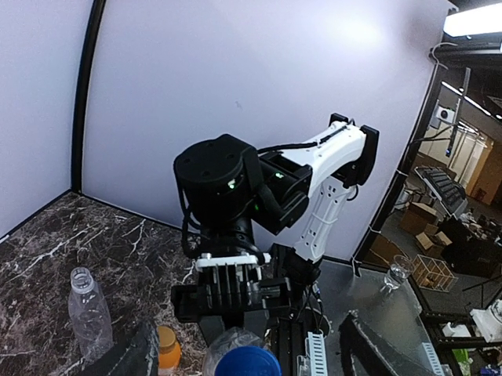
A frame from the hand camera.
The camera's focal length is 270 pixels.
**Question:** Is the blue cap @ [248, 359] sitting left or right of the orange bottle in the photo?
**Answer:** right

**Question:** Would a robot that picked up the orange bottle and carried it to the blue cap @ [248, 359] need to move it farther from the camera or closer to the camera?
**Answer:** closer

